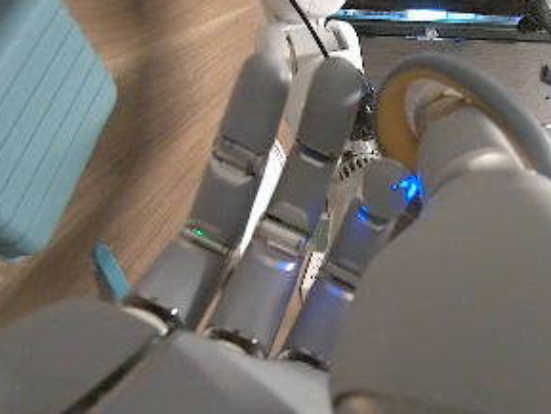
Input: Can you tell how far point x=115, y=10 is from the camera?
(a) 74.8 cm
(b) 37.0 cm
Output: b
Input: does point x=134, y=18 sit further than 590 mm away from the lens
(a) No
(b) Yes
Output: a
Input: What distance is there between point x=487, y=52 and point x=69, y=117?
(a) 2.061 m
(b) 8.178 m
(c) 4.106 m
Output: a
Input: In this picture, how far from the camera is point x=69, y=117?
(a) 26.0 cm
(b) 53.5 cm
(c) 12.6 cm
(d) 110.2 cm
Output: a
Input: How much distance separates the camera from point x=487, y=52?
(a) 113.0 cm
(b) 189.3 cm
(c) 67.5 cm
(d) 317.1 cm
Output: b
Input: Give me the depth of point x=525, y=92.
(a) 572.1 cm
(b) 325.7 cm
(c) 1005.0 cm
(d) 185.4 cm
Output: d
